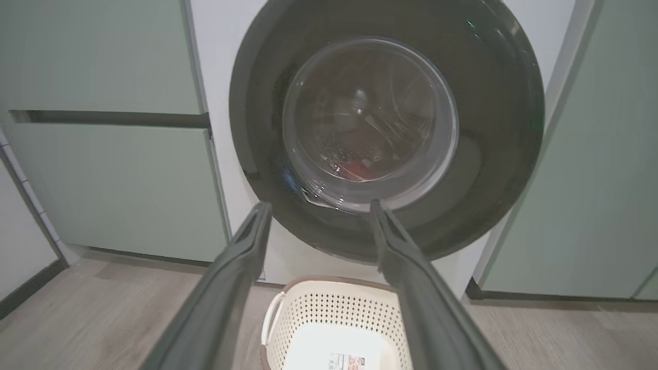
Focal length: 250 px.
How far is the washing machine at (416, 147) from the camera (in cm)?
42.5
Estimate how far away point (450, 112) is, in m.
0.424
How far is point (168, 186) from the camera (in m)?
0.599
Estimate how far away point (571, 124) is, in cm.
41.7
